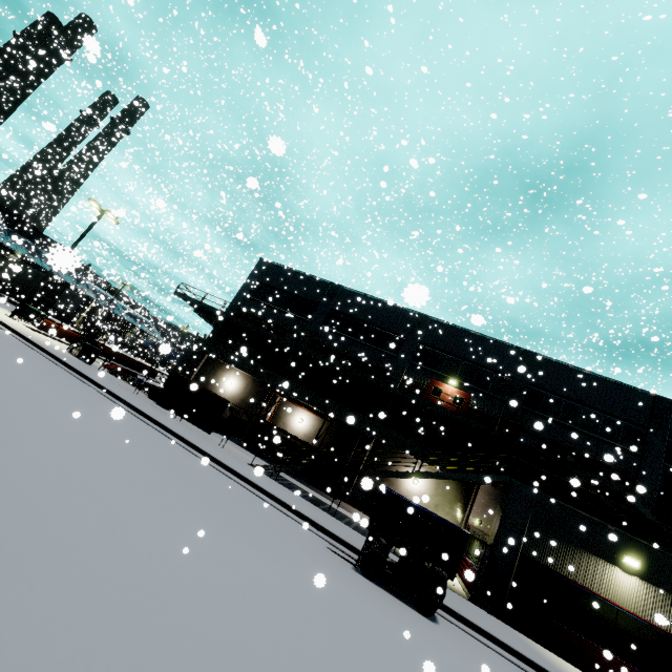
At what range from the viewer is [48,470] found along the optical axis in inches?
248

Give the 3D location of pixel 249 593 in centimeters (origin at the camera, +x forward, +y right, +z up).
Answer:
(580, -149, -445)

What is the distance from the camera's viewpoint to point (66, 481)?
246 inches

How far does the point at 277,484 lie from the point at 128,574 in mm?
11155

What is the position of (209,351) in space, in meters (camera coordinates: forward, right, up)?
(27.91, -10.51, -1.26)

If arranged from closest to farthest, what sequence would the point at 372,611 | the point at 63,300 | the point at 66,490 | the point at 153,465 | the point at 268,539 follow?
the point at 66,490
the point at 372,611
the point at 268,539
the point at 153,465
the point at 63,300

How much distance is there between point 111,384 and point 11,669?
1789 cm

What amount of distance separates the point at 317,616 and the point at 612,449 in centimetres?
2304

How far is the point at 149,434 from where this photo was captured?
13109mm

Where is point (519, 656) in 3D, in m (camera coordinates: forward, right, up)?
(9.73, 5.31, -9.29)

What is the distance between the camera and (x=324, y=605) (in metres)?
6.86

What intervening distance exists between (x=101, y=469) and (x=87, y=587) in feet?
13.7

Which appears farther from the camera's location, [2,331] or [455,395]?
[455,395]

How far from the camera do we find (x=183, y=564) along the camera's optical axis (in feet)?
18.4

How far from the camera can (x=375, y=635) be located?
6754 mm

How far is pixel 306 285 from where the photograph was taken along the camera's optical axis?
3044 cm

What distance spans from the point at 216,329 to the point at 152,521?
24953mm

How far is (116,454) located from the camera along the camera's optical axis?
902 cm

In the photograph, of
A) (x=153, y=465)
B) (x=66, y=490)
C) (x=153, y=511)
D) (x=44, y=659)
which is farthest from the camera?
(x=153, y=465)

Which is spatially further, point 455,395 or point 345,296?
point 345,296

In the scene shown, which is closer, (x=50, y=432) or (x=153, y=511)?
(x=153, y=511)

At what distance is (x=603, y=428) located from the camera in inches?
853

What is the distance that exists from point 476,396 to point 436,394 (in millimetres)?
2719
